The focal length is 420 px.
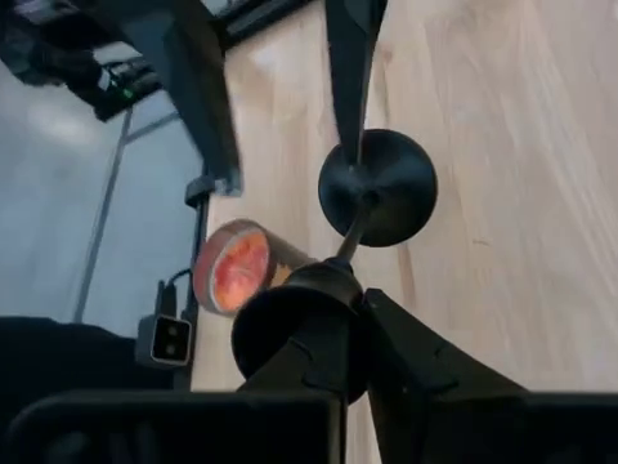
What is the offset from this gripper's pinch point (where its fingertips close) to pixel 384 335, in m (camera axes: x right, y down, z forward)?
(0.003, 0.000, -0.033)

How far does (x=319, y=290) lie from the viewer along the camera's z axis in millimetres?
93

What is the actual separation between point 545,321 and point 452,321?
60 mm

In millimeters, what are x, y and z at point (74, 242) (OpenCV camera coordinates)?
(-1331, 63, 2346)

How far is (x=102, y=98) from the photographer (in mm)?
699

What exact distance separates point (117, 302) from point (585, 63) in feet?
6.560

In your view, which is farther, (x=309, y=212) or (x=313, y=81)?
(x=313, y=81)

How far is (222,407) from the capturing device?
0.034 metres

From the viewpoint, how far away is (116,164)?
245.4 cm

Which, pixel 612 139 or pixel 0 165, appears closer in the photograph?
pixel 612 139

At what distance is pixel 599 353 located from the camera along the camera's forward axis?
0.816ft

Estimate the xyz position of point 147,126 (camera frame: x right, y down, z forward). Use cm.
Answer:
(-94.0, -61.0, 241.9)

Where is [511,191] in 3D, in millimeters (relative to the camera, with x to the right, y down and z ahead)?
(154, -31, 315)

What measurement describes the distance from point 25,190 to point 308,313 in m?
3.563

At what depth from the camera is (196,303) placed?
0.445 meters

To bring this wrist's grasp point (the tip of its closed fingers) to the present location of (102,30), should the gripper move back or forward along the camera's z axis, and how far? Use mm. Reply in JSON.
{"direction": "forward", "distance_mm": 64}

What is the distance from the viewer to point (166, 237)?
1.912 m

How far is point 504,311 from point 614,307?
0.063 meters

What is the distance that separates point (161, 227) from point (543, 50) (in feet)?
6.074

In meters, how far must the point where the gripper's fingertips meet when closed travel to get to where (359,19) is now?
0.079

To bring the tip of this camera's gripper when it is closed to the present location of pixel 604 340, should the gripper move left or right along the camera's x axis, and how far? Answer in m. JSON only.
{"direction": "right", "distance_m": 0.169}

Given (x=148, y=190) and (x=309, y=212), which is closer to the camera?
(x=309, y=212)

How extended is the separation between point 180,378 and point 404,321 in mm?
381

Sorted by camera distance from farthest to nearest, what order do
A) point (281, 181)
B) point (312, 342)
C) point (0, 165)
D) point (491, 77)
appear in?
point (0, 165) → point (281, 181) → point (491, 77) → point (312, 342)

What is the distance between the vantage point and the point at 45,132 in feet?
10.558

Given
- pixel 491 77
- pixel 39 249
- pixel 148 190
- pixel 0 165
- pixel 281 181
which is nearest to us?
pixel 491 77

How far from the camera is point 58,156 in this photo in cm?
291.6
